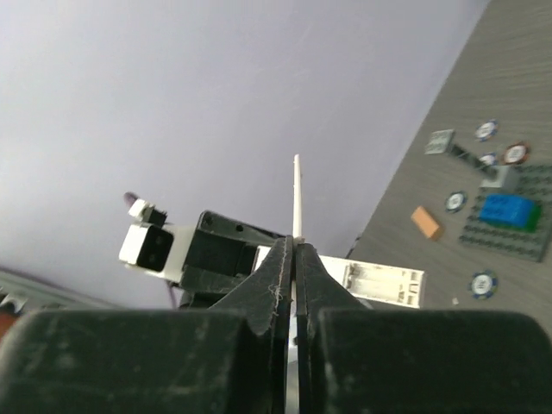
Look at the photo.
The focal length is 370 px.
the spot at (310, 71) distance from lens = 0.782 m
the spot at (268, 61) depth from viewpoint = 0.762 m
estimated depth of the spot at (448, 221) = 0.582 m
